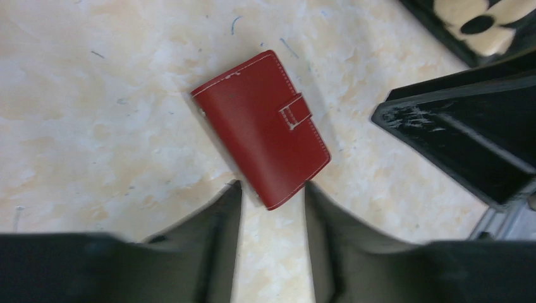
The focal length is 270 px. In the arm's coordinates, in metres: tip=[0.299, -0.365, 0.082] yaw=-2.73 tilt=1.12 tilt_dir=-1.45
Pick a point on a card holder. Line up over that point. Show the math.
Card holder: pixel (262, 129)
Going straight down, the gripper lands at: (226, 189)
Error right in the image: about 0.018 m
Error up in the image: about 0.044 m
Image right, in the arm's axes = (cos(yaw), sin(yaw)) = (cos(-2.73), sin(-2.73)) = (-0.916, -0.400)
Image up, in the arm's axes = (-sin(yaw), cos(yaw)) = (0.400, -0.916)
Move = error right * image right + error up * image up = 0.018 * (-0.916, -0.400) + 0.044 * (0.400, -0.916) = (0.001, -0.048) m
New position = tip + move = (0.299, -0.365) + (0.001, -0.048) = (0.300, -0.413) m
Distance to move = sqrt(0.001^2 + (-0.048)^2) = 0.048 m
Lined up before the move (within 0.02 m)? 0.048 >= 0.02, so no
